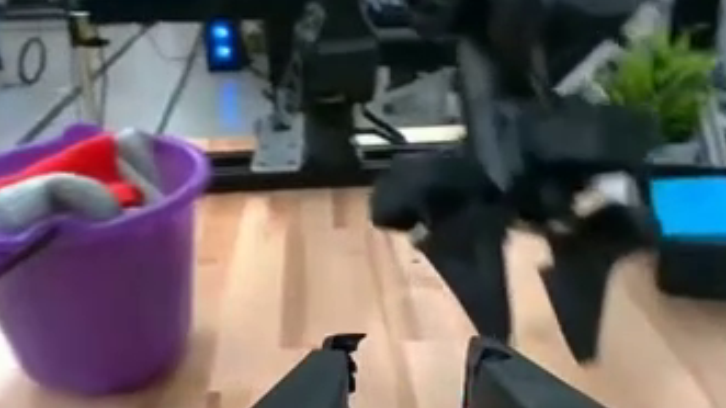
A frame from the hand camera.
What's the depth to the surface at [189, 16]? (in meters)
Approx. 1.137 m

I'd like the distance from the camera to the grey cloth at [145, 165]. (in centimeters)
Approx. 46.9 cm

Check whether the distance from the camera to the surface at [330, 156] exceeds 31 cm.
Yes

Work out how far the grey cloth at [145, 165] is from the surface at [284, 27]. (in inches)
Approx. 27.8 in

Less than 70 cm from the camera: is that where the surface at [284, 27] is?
No

